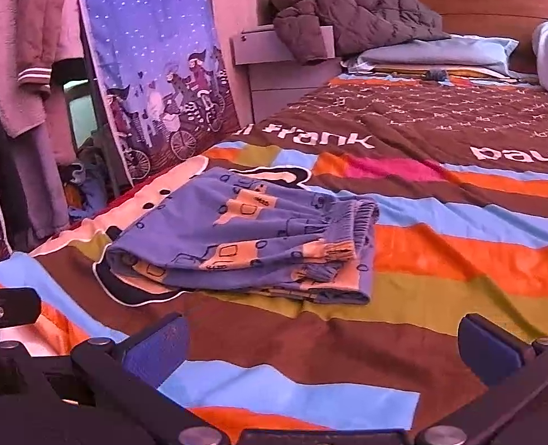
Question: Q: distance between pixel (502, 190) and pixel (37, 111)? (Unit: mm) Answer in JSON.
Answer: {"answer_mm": 939}

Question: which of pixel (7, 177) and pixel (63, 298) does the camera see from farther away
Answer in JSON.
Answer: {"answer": "pixel (7, 177)"}

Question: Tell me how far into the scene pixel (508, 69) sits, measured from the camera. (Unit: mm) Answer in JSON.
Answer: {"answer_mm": 1336}

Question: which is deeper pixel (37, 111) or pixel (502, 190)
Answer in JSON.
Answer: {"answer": "pixel (37, 111)"}

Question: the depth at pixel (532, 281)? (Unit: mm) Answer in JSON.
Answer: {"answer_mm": 305}

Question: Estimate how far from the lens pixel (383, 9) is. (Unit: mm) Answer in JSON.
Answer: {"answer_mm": 1582}

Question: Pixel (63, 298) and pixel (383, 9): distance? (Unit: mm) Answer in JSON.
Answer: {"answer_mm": 1729}

